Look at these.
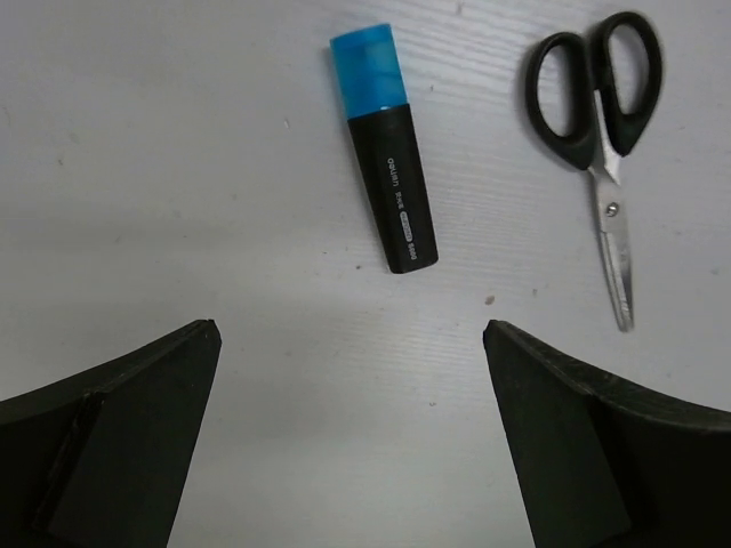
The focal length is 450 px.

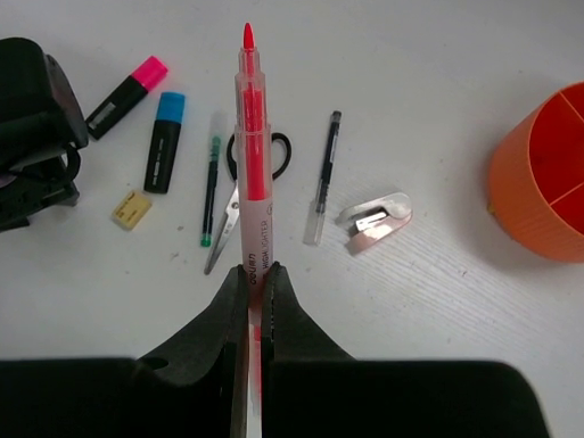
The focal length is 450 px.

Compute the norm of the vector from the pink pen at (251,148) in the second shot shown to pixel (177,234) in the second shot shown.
~32.8 centimetres
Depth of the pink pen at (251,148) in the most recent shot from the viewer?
~12.1 centimetres
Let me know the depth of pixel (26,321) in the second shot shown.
~40.5 centimetres
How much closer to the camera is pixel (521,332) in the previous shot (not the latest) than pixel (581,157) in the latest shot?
23.6 centimetres
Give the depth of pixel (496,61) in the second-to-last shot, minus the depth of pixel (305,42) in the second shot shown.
-29.3 centimetres
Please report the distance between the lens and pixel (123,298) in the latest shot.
~41.4 centimetres
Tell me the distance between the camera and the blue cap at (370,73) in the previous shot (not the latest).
~17.9 centimetres
